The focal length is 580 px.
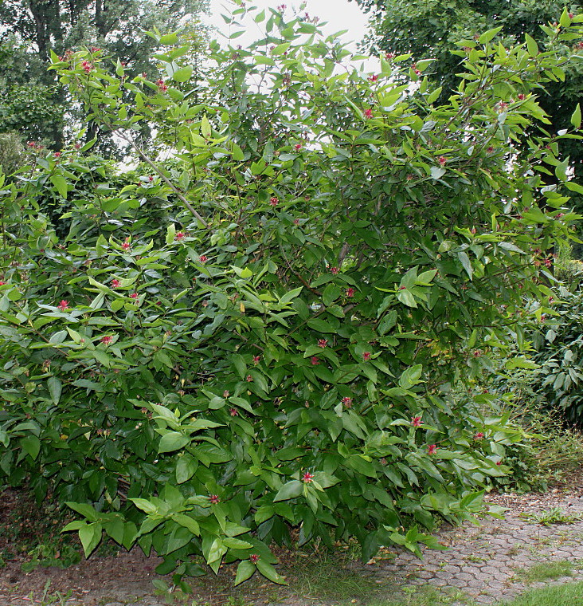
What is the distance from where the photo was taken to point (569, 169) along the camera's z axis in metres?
14.6

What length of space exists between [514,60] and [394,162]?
0.81 meters

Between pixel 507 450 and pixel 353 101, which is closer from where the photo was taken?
pixel 353 101

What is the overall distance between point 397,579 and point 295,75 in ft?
9.42

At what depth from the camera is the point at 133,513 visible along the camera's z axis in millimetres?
3041

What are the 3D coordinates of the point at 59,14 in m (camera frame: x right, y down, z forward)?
(-10.76, -13.34, 26.75)

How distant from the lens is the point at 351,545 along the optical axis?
3.70m

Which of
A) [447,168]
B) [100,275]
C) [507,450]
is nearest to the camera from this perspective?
[447,168]

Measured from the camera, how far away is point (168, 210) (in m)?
3.76

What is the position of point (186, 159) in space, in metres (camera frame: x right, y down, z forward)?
(-0.56, -0.76, 3.08)

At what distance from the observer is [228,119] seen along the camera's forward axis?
3.18m

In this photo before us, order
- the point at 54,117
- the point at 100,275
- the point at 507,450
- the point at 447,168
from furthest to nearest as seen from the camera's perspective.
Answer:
the point at 54,117 → the point at 507,450 → the point at 100,275 → the point at 447,168

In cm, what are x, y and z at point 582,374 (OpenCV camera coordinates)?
(307, 75, 609)

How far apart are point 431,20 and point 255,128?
11900mm

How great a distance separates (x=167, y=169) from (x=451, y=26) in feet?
39.6

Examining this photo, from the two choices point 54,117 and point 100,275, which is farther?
point 54,117

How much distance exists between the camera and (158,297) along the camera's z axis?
2.81m

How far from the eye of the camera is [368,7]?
56.5ft

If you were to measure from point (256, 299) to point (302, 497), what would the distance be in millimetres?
1159

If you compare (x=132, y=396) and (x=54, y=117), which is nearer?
(x=132, y=396)

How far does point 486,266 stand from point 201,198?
5.42 feet

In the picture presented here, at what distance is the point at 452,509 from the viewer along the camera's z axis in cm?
272

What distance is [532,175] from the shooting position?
325cm
